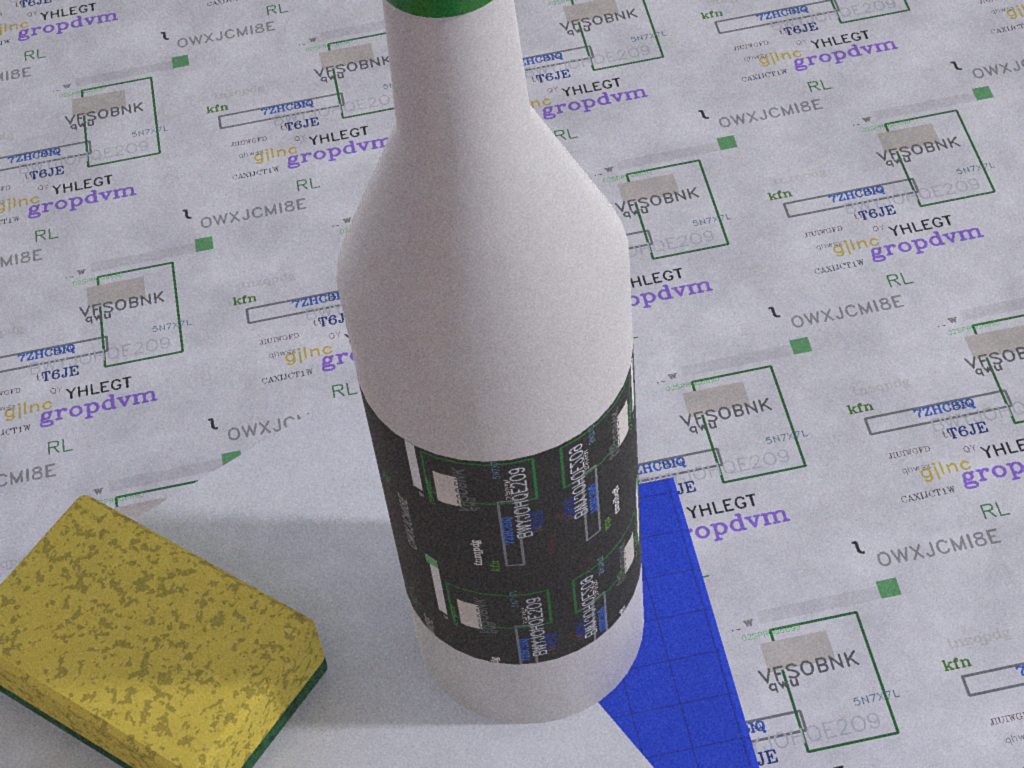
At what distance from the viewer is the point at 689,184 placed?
5.378 feet

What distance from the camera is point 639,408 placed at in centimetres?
150.5

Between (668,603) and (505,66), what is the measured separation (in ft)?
0.873

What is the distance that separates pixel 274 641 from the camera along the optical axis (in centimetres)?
62.0

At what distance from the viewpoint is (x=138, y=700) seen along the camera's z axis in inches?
24.07

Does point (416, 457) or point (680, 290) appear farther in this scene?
point (680, 290)

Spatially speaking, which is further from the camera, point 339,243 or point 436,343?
point 339,243

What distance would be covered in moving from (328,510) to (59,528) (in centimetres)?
9.3

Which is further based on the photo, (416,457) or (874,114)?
(874,114)

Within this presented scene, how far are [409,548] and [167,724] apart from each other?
10.2 centimetres

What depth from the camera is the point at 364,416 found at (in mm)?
1519

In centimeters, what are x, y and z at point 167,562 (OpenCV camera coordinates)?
(-11.3, 5.9, 64.1)

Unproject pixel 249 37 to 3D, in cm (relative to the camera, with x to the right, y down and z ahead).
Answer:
(-24.0, -31.7, 178.6)

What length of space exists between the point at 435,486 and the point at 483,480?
1.6 centimetres

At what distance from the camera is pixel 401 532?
569 millimetres

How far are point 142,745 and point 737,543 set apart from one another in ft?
2.853

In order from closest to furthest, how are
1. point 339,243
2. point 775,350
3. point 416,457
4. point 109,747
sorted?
point 416,457, point 109,747, point 775,350, point 339,243

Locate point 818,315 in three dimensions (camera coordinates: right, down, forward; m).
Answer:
(0.243, -0.054, 1.546)

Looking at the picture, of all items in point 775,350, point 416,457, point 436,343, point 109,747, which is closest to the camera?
point 436,343

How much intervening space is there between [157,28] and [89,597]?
4.095 ft

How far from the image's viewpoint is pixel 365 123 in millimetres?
1710

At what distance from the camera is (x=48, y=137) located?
1.728m

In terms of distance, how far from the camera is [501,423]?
49.7cm
